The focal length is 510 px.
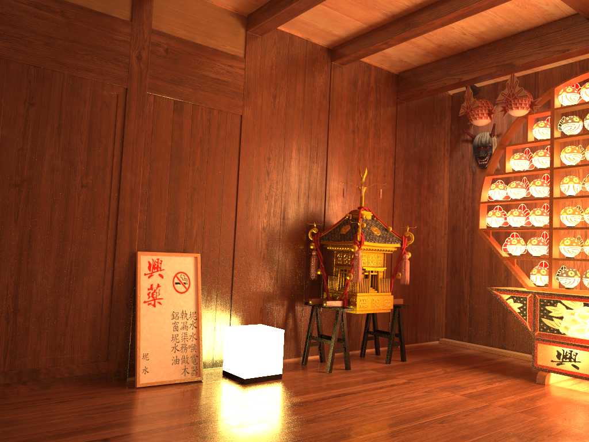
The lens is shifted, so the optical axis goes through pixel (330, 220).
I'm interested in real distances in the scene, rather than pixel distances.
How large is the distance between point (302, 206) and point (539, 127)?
6.20 ft

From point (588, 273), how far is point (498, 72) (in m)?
1.64

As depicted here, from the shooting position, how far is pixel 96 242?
119 inches

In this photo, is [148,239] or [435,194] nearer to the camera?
[148,239]

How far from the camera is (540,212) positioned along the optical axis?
12.4ft

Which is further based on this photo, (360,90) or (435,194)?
(435,194)

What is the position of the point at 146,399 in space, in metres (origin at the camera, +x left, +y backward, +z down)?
(0.98, -2.73, 0.96)

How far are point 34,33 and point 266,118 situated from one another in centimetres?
154

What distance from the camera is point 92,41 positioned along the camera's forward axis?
9.89ft

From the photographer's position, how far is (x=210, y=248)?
348 centimetres

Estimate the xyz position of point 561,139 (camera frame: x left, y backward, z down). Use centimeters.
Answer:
(-169, -371, -59)

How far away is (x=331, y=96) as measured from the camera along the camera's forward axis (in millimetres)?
4197

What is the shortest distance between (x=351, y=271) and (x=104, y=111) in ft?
6.29

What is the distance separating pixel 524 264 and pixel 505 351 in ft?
2.56

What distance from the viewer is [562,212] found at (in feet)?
12.0

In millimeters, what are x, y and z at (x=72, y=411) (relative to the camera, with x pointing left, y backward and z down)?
(1258, -2480, 930)

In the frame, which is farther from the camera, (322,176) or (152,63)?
(322,176)

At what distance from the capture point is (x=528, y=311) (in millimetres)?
3652

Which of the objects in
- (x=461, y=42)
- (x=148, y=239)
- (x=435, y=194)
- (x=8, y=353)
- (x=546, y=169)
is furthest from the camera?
(x=435, y=194)

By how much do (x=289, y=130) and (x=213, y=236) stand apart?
1.04 metres

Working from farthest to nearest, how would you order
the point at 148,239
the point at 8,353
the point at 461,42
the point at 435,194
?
the point at 435,194 > the point at 461,42 > the point at 148,239 > the point at 8,353

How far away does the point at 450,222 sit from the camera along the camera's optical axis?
5.16m

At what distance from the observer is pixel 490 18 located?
3.60 meters
